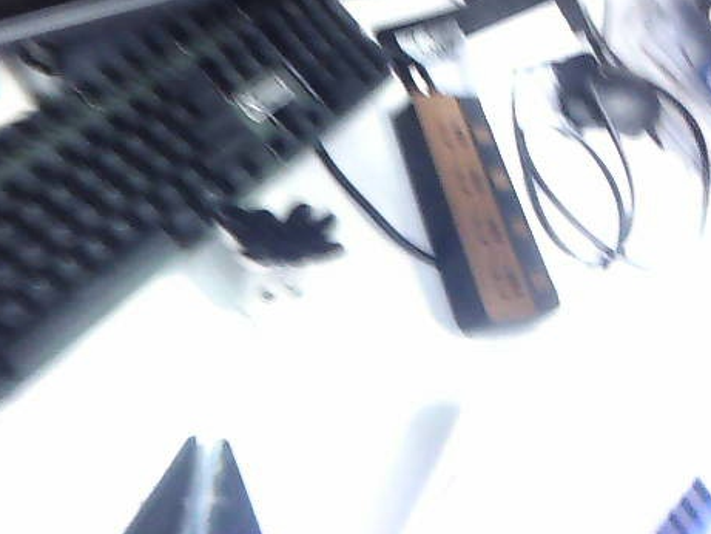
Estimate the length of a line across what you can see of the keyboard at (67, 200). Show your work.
Real size ≈ 12.2 cm
Opposite edges: (3, 127), (141, 285)
Apparent size = √((141 − 3)² + (285 − 127)²) = 210 px
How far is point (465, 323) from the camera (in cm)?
49.6
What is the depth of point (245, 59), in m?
0.500
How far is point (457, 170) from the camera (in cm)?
53.8
